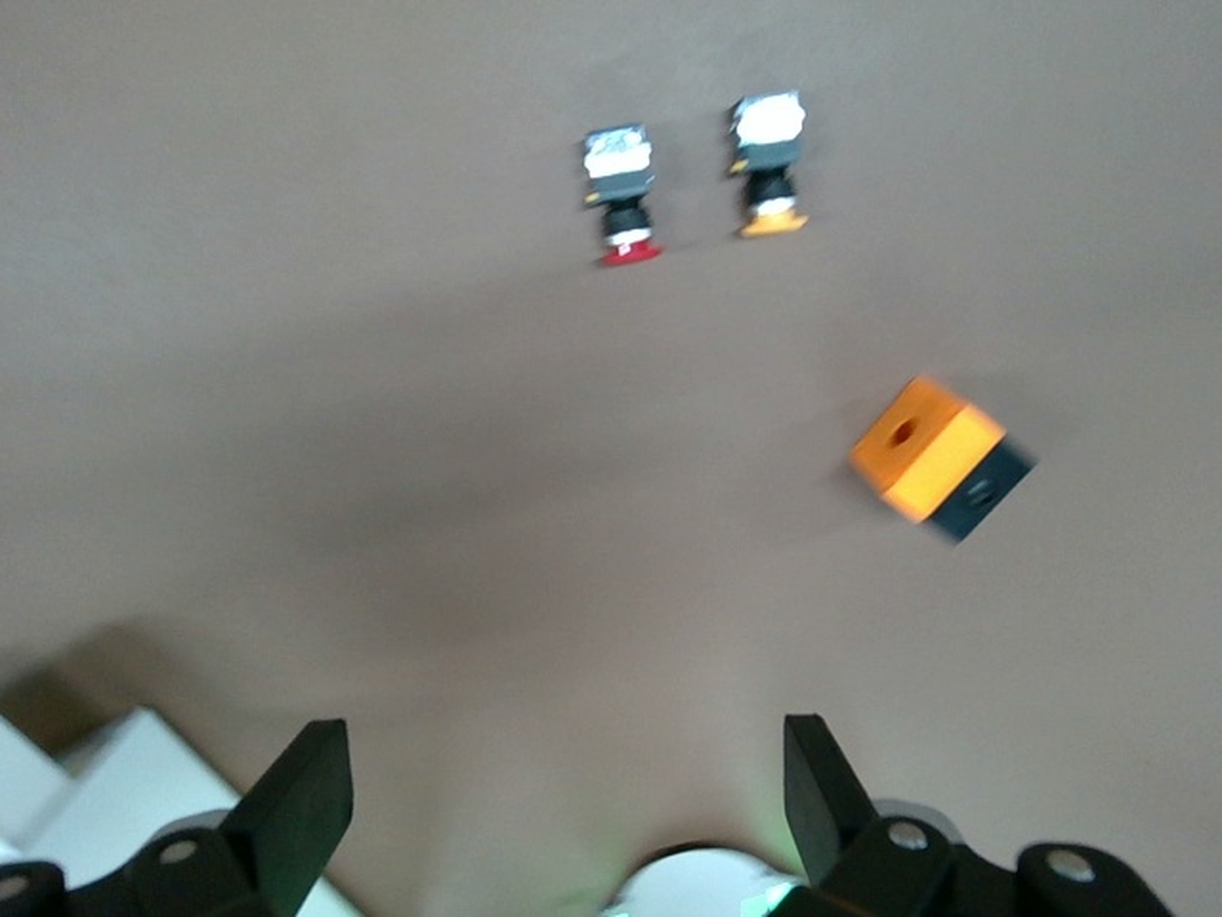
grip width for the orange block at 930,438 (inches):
3.0
